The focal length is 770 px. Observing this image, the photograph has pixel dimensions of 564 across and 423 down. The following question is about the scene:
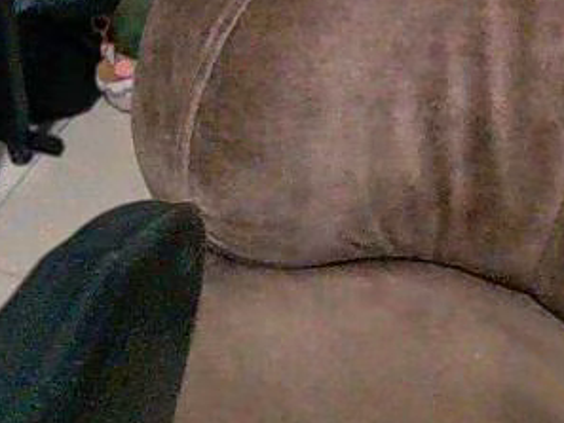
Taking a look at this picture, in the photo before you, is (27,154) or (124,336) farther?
(27,154)

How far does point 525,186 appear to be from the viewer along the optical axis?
0.55m

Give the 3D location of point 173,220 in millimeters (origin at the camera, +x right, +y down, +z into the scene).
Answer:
(-13, 1, 95)

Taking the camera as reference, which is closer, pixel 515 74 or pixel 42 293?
pixel 42 293

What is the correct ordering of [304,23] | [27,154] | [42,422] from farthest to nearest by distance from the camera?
[27,154] > [304,23] > [42,422]

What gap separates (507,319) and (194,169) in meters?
0.27

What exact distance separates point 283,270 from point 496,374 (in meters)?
0.18

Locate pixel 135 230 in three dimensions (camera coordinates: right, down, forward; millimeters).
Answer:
(-16, 2, 89)

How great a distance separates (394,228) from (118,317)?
20.67 inches

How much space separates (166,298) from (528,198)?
1.647ft

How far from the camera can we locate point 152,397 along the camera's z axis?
3.42 inches

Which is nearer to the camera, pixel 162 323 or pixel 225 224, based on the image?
pixel 162 323

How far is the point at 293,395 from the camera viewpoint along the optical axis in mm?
514

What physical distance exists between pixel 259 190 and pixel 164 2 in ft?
0.46

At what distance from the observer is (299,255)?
0.60m

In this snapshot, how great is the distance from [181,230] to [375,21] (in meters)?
0.42

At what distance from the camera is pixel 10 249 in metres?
1.05

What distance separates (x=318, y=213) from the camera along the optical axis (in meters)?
0.56

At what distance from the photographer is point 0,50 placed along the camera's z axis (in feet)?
3.32

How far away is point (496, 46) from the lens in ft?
1.65

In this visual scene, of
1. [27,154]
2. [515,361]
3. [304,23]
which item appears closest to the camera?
[304,23]

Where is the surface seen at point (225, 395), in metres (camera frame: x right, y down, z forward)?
(-0.034, 0.117, 0.509)

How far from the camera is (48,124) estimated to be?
1.20 m
